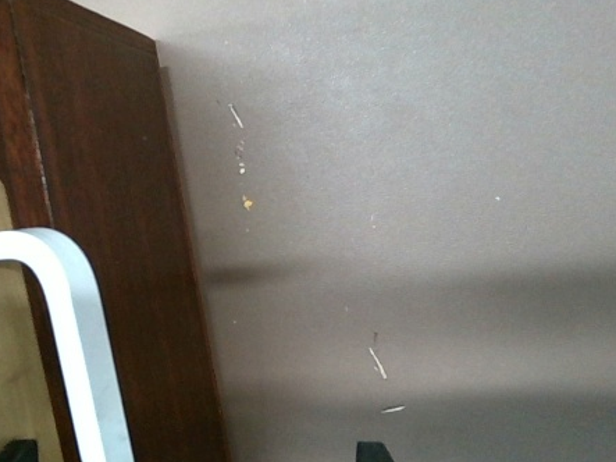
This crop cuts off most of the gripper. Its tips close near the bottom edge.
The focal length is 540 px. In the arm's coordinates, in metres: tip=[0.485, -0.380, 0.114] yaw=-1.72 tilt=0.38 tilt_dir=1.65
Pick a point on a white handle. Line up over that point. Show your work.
White handle: at (82, 370)
Spot straight below the gripper: (298, 333)
Error right in the image ≈ -0.016 m
Error up in the image ≈ 0.038 m, after correcting for the viewing angle (in raw pixels, the point is below the landing spot)
Image right, in the arm's axes = (cos(yaw), sin(yaw)) = (cos(-1.72), sin(-1.72)) = (-0.149, -0.989)
Image up, in the arm's axes = (-sin(yaw), cos(yaw)) = (0.989, -0.149)
Move = error right × image right + error up × image up = -0.016 × (-0.149, -0.989) + 0.038 × (0.989, -0.149) = (0.040, 0.010) m
Target = tip + move = (0.485, -0.380) + (0.040, 0.010) = (0.525, -0.370) m
Length of the move = √(0.040² + 0.010²) = 0.041 m
Lined up already (within 0.02 m)? 0.041 ≥ 0.02, so no
